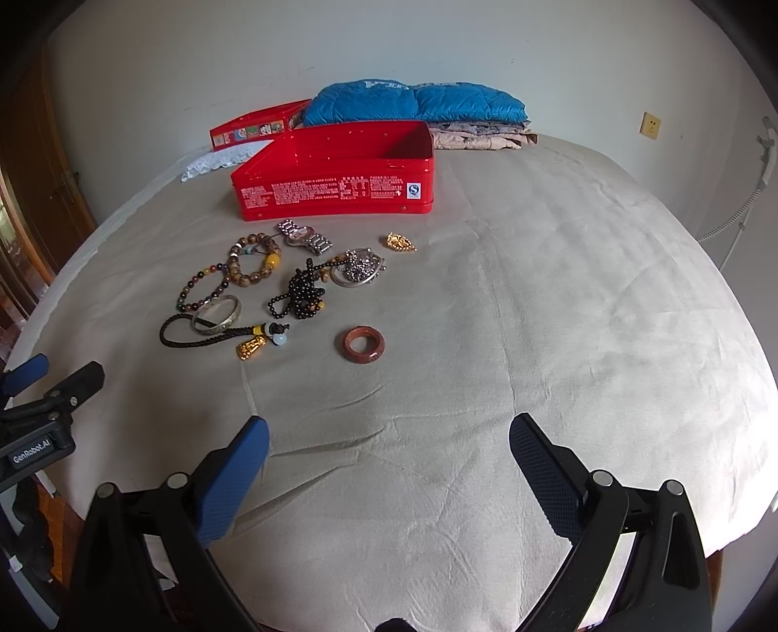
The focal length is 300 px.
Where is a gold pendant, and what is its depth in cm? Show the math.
Location: (400, 240)
Edge pixels: (384, 239), (416, 248)
Size in pixels = sqrt((416 - 384)**2 + (248 - 239)**2) = 33 px
Physical size ~ 3.2 cm
Depth = focal length * physical size / size in pixels = 300 * 3.2 / 33 = 29.1 cm
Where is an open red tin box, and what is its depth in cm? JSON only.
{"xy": [336, 188], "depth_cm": 30.9}
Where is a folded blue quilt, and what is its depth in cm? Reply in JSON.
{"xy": [417, 102], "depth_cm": 47.9}
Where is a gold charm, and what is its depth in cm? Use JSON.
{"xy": [251, 348], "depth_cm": 21.2}
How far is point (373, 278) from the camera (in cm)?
25.7
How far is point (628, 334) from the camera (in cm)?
21.2
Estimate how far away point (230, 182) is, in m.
0.456
